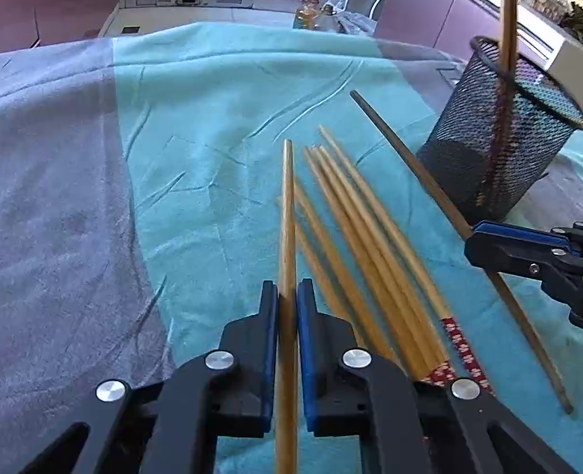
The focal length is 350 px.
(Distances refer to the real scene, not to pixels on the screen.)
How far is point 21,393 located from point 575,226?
0.281m

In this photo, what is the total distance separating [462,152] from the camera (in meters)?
0.184

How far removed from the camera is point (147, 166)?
175 mm

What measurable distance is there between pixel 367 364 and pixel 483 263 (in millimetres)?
103

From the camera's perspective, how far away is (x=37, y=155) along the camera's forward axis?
160 mm

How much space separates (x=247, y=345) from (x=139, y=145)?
14.3 centimetres

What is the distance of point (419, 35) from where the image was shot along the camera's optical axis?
101.7 cm

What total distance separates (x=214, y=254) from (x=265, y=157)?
0.070m

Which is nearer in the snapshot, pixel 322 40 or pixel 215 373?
pixel 215 373

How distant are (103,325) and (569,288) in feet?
0.587

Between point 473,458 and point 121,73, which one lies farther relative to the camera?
point 121,73

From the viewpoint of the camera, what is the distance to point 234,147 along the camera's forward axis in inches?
7.75

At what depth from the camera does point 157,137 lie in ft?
0.617

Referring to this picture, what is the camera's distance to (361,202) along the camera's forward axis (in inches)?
7.53

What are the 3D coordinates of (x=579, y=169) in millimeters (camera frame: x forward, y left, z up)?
(296, -327, 66)

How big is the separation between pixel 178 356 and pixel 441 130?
0.190m

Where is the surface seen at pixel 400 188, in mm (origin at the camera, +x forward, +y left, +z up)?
(208, -67, 29)

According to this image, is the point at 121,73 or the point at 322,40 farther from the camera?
the point at 322,40

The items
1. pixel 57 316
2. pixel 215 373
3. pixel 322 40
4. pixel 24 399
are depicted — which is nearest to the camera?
pixel 215 373

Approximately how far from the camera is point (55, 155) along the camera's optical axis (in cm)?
16.3

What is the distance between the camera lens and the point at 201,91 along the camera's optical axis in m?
0.217

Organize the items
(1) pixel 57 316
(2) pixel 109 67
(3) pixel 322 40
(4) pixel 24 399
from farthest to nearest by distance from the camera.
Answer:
(3) pixel 322 40 > (2) pixel 109 67 > (1) pixel 57 316 > (4) pixel 24 399

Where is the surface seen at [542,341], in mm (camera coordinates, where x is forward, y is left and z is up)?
(163, -146, -65)
